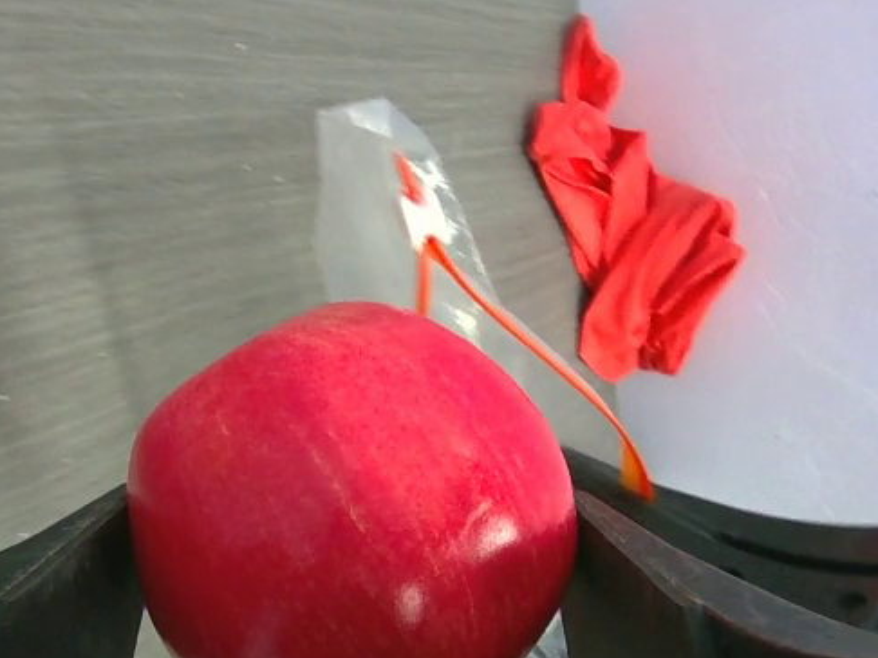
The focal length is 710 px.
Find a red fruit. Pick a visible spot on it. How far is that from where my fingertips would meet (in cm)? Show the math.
Where the fingertips would meet: at (347, 501), depth ≈ 14.9 cm
Red fruit: at (349, 517), depth ≈ 9.8 cm
Ahead = object depth - fingertip depth = 9.8 - 14.9 = -5.1 cm
Right of the fingertips ≈ 0.1 cm
Down from the fingertips ≈ -0.4 cm
Straight-line distance = sqrt(ahead^2 + right^2 + down^2) = sqrt((-5.1)^2 + 0.1^2 + (-0.4)^2) = 5.1 cm
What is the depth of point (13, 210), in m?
0.264
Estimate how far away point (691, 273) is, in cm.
62.7
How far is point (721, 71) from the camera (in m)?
0.626
